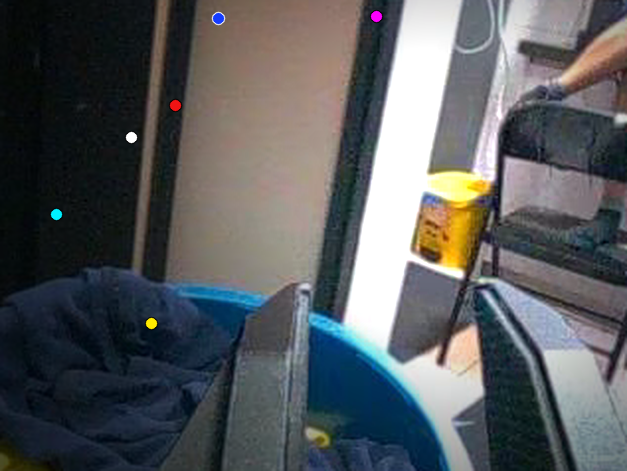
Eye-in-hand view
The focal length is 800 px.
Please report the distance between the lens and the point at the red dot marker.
Roughly 1057mm from the viewpoint.
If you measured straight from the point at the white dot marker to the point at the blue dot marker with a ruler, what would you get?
It comes to 520mm.
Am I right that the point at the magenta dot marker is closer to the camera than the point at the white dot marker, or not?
nope
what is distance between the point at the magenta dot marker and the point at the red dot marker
Roughly 344mm.
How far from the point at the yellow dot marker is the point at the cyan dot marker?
Close to 116mm.
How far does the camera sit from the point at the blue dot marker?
Approximately 1044mm.
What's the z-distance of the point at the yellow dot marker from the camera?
Depth: 477mm.
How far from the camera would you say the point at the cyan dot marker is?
It's 535mm away.
